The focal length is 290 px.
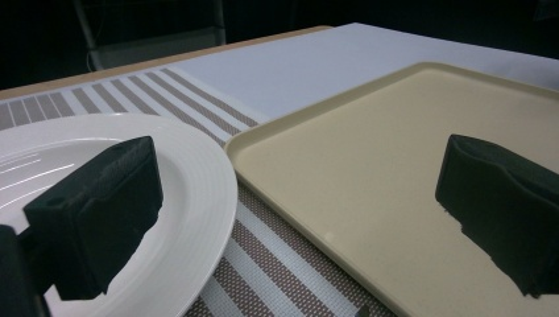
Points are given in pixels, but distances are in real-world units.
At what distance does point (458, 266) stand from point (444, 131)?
0.174m

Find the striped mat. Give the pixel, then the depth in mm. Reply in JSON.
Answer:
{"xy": [264, 264], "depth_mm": 163}

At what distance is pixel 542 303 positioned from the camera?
0.147 meters

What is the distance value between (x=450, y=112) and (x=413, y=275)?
0.246 m

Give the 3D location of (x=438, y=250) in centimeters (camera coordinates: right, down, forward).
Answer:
(9.6, 5.5, 17.3)

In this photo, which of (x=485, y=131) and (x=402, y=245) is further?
(x=485, y=131)

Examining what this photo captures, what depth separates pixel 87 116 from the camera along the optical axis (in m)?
0.230

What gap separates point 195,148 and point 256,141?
72mm

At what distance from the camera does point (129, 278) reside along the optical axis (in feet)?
0.493

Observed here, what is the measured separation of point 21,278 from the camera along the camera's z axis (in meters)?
0.044

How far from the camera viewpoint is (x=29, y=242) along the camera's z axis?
5.4cm

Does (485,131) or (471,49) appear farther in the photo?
(471,49)

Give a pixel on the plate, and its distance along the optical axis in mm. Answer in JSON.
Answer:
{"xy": [191, 198], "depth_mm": 166}

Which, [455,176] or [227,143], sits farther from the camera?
[227,143]

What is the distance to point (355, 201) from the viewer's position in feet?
0.673

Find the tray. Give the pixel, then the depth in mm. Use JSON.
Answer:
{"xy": [369, 185], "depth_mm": 220}

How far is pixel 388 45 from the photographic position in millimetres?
573

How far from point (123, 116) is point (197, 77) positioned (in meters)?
0.192

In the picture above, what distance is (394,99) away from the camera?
358 mm

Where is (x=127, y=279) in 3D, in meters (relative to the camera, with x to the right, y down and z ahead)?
(-0.080, 0.063, 0.149)
